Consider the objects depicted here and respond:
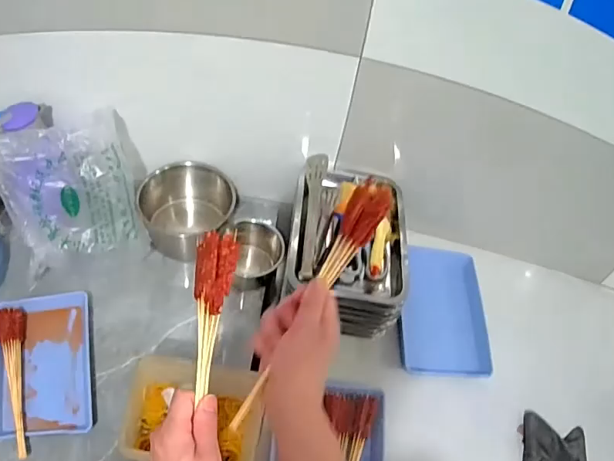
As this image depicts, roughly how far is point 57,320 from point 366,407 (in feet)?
1.988

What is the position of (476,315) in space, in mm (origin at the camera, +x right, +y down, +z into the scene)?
(360, 160, 941)

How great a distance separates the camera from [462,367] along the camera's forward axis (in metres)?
0.867

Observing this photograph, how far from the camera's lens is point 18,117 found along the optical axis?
0.784 m

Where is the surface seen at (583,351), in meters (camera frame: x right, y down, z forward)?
(0.629, 0.223, 0.903)

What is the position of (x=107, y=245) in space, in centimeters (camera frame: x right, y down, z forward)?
(-36.3, 2.3, 82.0)

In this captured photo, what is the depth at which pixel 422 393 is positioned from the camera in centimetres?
81.7

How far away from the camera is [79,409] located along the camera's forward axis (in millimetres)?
714

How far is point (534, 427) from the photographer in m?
0.821

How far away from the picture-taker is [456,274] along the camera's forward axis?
1005 mm

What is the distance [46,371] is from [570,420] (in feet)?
3.523

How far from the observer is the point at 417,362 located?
33.44 inches

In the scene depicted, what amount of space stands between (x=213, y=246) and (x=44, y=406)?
532 millimetres

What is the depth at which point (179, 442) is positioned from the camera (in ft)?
1.279

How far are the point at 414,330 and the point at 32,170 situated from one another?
0.759m

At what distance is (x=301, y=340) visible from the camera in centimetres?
43.5
